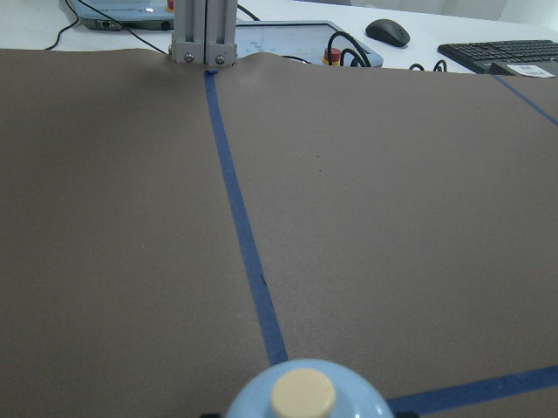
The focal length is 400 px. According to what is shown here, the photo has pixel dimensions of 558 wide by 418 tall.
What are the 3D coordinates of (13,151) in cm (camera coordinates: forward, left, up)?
(29.0, 19.1, 4.3)

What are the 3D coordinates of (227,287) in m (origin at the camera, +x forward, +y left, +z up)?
(0.228, 0.029, -0.044)

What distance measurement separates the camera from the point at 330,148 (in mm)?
356

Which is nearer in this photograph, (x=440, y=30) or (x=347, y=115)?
(x=347, y=115)

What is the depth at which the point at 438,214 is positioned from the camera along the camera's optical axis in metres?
0.309

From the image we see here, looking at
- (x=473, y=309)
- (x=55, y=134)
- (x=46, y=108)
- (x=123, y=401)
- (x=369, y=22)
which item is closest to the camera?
(x=123, y=401)

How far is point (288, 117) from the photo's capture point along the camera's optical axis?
385mm

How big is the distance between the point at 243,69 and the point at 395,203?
0.238 meters

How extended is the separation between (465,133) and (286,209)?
0.789 ft

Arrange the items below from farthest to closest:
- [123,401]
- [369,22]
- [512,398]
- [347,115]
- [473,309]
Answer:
1. [369,22]
2. [347,115]
3. [473,309]
4. [512,398]
5. [123,401]

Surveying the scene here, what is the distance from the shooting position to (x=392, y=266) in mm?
259

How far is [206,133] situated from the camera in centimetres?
34.4

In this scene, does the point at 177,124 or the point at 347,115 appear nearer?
the point at 177,124

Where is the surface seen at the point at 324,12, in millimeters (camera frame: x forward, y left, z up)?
(1012, -115, 497)

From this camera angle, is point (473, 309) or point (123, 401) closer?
point (123, 401)

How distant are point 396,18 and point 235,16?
0.813m

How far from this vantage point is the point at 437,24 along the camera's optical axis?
3.552ft

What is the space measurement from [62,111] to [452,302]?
0.330 metres

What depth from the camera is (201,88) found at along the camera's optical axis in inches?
15.84

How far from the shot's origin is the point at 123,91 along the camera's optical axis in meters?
0.378

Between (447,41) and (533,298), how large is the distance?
2.965ft

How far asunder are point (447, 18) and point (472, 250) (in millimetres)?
1104

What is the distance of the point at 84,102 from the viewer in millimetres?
352
